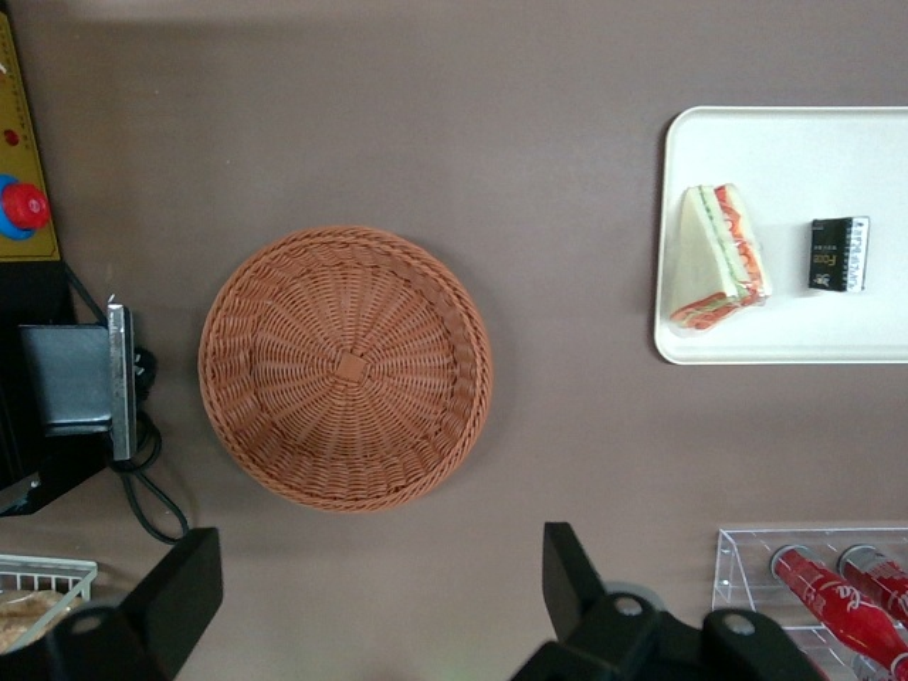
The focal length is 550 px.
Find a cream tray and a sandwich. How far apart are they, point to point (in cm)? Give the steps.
Cream tray: pixel (823, 334), depth: about 60.4 cm
Sandwich: pixel (722, 256), depth: about 50.9 cm
Difference across the image: about 17.3 cm
Depth difference = 60.4 - 50.9 = 9.5 cm
Distance = sqrt(difference across the image^2 + depth difference^2) = sqrt(17.3^2 + 9.5^2) = 19.7 cm
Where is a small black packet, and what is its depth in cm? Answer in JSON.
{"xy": [839, 254], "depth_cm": 54.4}
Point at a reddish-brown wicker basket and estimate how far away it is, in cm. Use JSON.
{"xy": [345, 368], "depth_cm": 59.1}
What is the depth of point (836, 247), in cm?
54.5
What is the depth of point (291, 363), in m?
0.59
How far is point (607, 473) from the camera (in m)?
0.63
